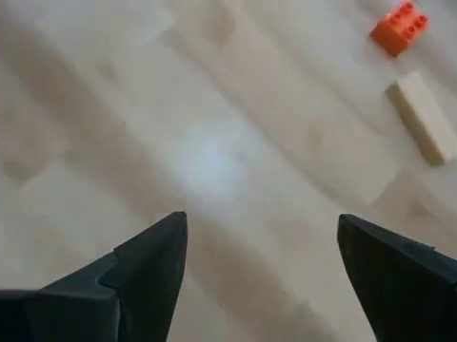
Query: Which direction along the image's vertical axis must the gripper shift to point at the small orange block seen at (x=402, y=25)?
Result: Up
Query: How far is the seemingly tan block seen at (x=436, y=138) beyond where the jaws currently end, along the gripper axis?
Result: About 14.2 centimetres
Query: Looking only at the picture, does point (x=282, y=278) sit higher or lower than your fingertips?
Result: Lower
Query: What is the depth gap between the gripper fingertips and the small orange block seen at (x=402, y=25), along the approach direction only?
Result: About 19.2 centimetres
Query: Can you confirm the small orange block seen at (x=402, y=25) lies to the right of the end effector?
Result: Yes
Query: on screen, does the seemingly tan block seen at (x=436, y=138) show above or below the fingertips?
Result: Above
